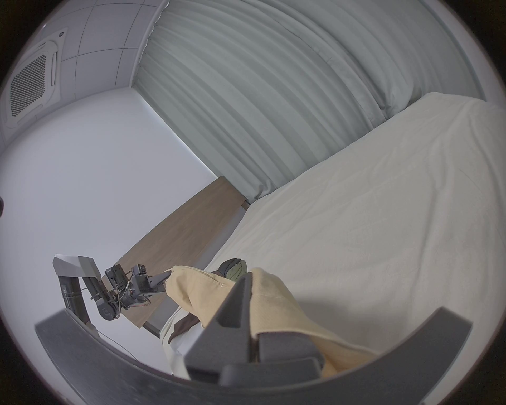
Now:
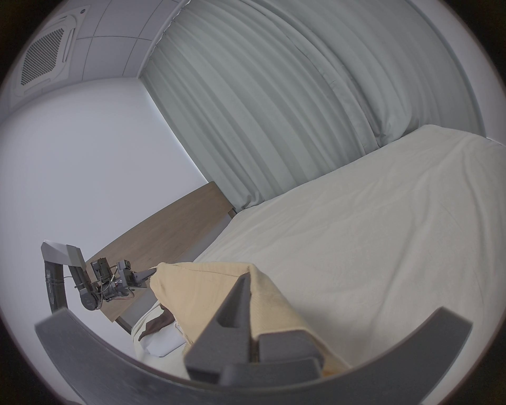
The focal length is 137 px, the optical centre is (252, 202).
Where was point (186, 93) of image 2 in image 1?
[183, 93]
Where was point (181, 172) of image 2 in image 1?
[190, 171]
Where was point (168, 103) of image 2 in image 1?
[166, 105]
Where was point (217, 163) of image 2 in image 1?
[224, 156]
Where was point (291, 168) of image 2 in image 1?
[300, 152]
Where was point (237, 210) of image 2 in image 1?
[250, 202]
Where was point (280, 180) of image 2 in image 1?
[290, 165]
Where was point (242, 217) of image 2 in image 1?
[256, 208]
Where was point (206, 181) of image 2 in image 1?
[216, 176]
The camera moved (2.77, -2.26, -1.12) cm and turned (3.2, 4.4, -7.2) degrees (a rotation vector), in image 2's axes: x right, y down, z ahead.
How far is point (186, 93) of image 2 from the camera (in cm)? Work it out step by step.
Same point in image 1: (183, 93)
Lens distortion: too large to triangulate
Depth by eye ~ 111.5 cm
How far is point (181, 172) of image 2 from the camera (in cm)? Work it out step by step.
Same point in image 1: (190, 171)
Lens distortion: too large to triangulate
Depth by eye ~ 135.3 cm
